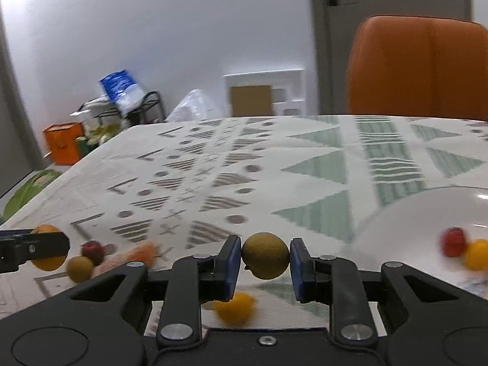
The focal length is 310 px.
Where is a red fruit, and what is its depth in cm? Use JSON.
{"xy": [454, 239], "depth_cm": 20.2}
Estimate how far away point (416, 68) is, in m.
0.638
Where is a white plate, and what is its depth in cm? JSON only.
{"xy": [406, 231], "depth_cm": 21.7}
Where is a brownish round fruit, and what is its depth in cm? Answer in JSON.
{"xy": [79, 268], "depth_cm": 22.6}
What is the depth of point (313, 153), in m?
0.385
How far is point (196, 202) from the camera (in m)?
0.318
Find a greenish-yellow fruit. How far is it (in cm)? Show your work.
Location: (264, 250)
Endpoints: (250, 270), (281, 239)
Span in pixels = √((281 - 250)² + (270 - 239)²) = 44 px
Actual span ≈ 1.9 cm
Distance = focal length · actual span / span in pixels = 310 · 1.9 / 44 = 13.4 cm
